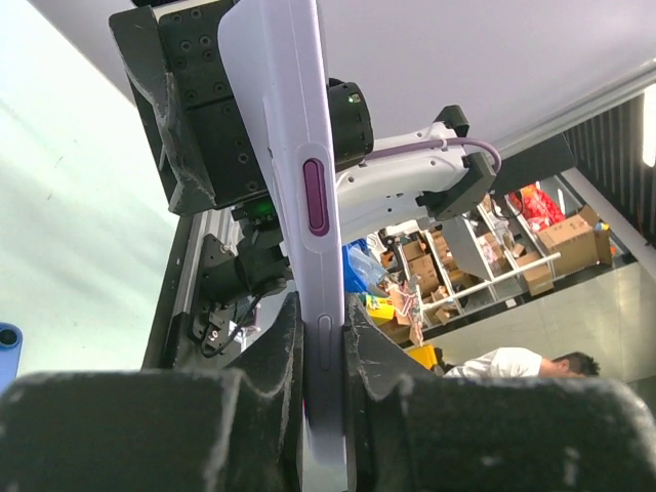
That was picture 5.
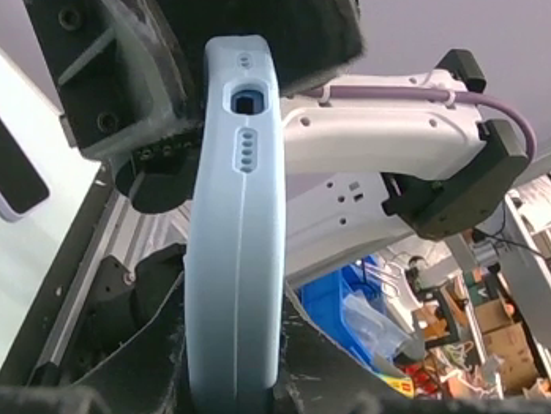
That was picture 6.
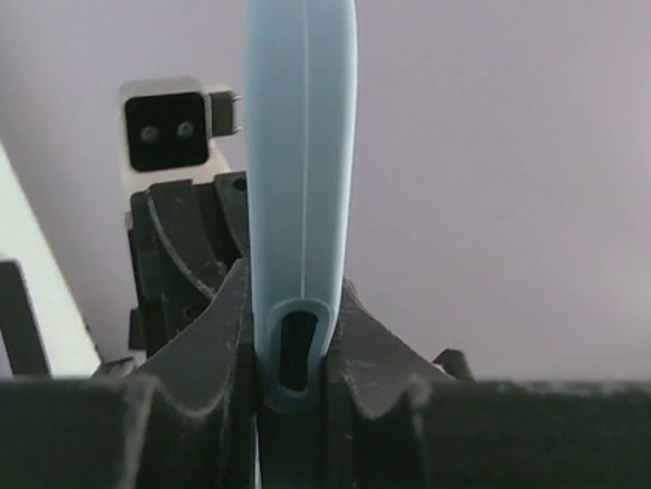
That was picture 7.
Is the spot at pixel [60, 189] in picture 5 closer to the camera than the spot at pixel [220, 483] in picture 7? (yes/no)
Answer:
no
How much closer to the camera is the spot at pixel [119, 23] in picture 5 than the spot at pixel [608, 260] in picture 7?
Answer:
67.1 cm
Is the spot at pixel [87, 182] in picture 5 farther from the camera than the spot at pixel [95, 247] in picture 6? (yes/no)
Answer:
no
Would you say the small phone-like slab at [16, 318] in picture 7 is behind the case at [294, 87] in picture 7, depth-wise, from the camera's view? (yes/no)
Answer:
yes
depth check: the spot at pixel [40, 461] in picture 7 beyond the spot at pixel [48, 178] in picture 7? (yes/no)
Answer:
no
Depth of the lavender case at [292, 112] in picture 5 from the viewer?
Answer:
9.1 cm
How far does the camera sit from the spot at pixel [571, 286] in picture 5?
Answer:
410.4 cm
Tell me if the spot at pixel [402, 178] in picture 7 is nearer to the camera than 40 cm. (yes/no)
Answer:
no
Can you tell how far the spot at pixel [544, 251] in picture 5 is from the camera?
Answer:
405.7 cm
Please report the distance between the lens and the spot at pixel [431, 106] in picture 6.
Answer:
40.5 cm
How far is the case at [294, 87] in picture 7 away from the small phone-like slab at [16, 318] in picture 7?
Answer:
63.6 cm
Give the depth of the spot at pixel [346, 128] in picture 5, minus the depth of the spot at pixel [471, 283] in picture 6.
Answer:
-412.1 cm
